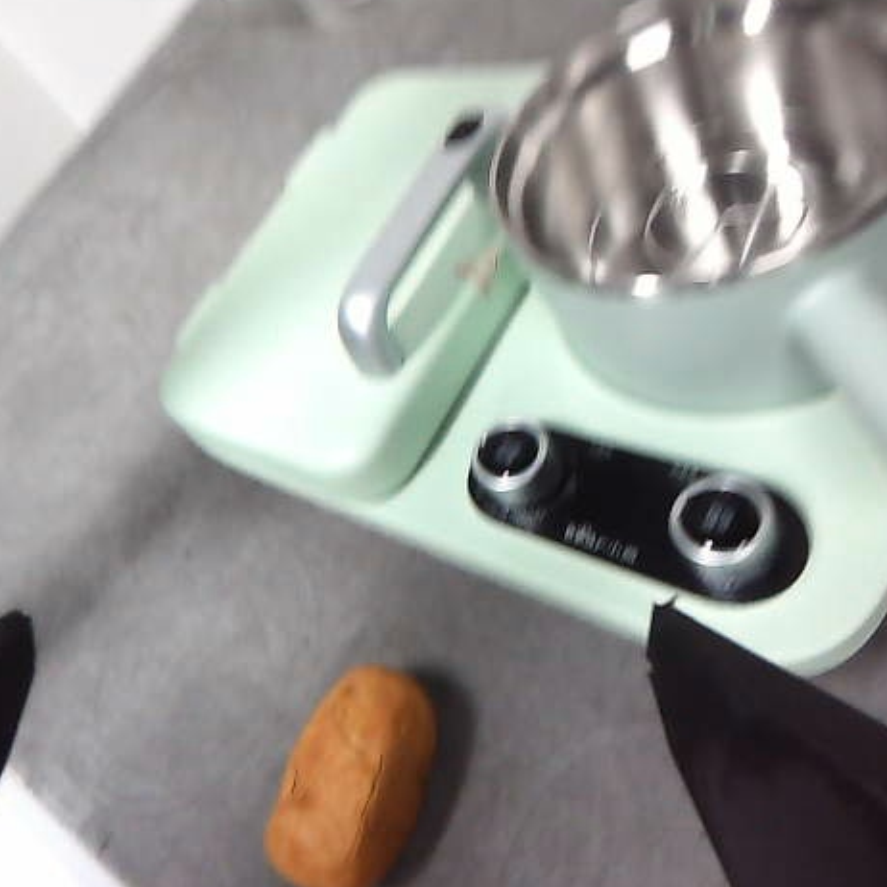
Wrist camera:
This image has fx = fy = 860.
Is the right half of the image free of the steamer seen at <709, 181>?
no
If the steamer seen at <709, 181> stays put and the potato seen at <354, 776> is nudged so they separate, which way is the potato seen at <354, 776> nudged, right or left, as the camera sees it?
left
